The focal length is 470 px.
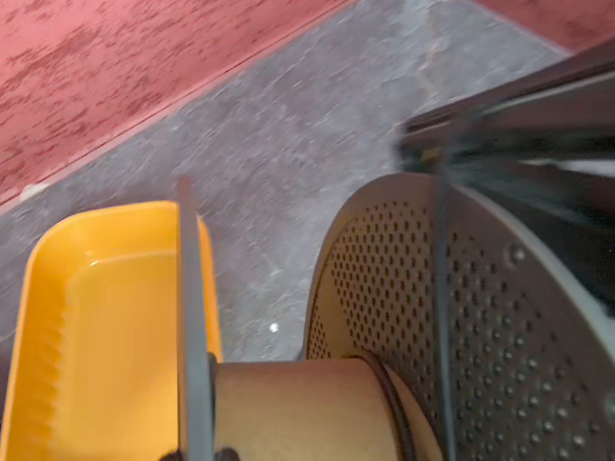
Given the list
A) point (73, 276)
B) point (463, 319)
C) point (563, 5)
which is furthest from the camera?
point (563, 5)

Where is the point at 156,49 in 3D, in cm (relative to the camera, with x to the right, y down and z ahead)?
(-17.5, -19.5, 51.5)

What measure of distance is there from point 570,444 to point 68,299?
42.8 cm

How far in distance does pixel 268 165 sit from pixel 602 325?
1.479ft

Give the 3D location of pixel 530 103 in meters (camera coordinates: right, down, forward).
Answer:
(0.052, -0.029, 0.130)

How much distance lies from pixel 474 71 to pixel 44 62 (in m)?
0.480

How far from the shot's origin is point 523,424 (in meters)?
0.104

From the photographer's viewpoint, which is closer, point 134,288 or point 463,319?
point 463,319

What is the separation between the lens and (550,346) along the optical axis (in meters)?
0.098

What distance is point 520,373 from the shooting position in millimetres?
106

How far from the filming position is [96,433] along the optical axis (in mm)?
375

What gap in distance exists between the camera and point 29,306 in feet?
1.188

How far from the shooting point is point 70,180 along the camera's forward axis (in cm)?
50.4

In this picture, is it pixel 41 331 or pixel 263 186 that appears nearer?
pixel 41 331

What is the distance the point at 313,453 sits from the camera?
120mm

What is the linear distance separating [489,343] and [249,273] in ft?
1.176

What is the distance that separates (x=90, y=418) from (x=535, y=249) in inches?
15.19

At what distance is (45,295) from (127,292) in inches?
2.99

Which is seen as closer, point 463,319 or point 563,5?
point 463,319

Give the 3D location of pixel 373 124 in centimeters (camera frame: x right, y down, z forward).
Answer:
(6.6, -11.2, 55.7)

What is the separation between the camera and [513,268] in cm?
10.7

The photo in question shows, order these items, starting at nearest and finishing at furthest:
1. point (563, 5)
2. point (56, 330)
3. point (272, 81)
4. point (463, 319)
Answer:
1. point (463, 319)
2. point (56, 330)
3. point (272, 81)
4. point (563, 5)

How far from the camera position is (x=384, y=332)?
0.153 m
